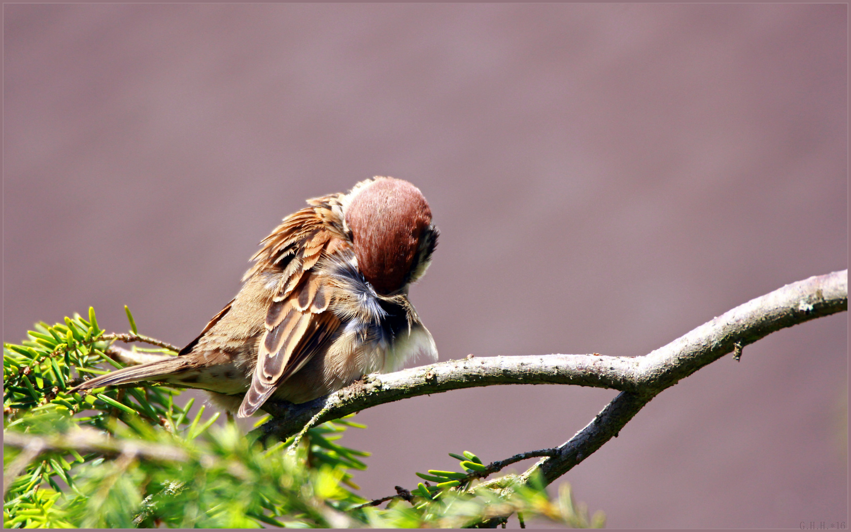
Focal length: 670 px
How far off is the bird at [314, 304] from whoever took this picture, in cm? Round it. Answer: 19
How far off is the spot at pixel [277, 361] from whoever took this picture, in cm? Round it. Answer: 18
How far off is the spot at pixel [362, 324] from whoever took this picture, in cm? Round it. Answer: 20
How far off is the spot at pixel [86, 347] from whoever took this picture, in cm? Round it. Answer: 17
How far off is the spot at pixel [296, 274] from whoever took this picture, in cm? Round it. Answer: 20
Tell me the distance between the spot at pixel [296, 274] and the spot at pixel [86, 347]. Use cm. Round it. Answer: 6
